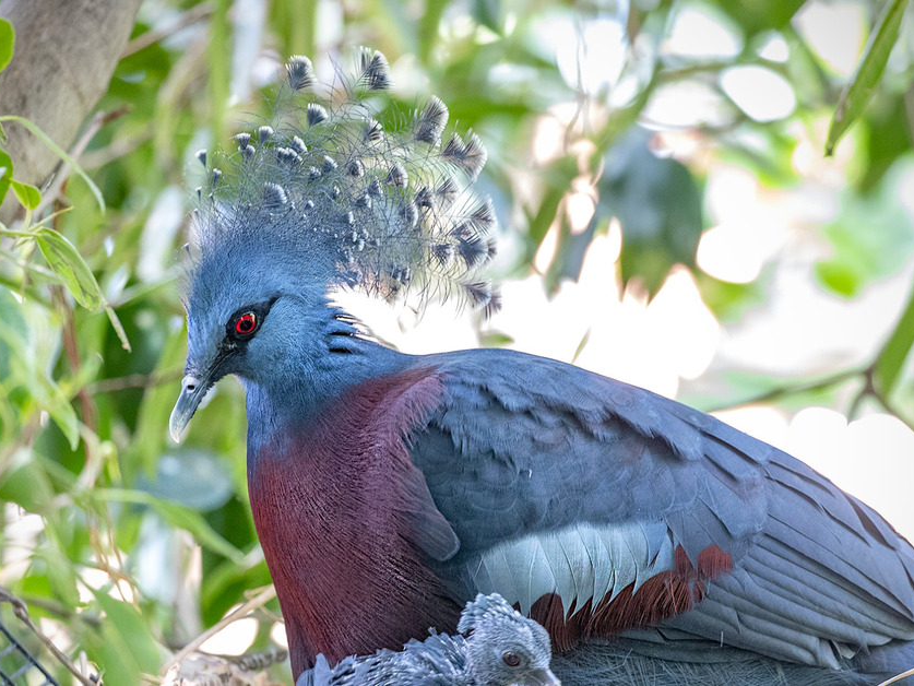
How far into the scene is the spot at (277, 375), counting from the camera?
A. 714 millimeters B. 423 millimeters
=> A
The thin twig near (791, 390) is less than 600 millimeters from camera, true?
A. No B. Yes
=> A
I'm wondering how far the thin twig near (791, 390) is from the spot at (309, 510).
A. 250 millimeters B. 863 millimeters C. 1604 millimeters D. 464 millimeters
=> D
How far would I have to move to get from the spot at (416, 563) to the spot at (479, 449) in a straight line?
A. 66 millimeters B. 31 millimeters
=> A
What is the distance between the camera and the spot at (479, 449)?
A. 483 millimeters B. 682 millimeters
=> B
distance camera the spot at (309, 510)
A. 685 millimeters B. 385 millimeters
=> A
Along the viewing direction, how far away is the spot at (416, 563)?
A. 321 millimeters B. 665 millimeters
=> B
